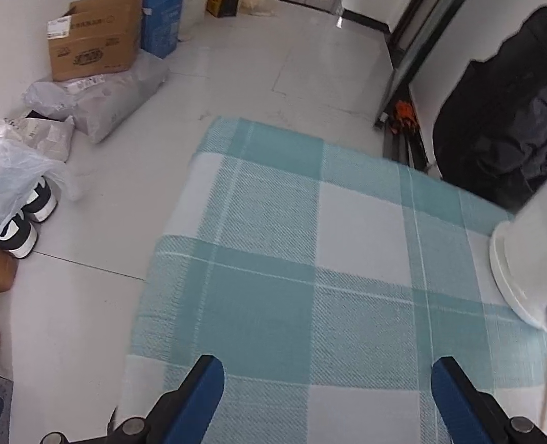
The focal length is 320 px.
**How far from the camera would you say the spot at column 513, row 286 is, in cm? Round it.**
19 cm.

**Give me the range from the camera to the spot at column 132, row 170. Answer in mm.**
743 mm.

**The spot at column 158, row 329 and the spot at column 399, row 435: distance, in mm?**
142 mm.

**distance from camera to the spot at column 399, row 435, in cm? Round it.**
13 cm.

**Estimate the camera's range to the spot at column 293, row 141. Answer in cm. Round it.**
25 cm.

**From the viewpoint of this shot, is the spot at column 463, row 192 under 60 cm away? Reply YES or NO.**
YES.

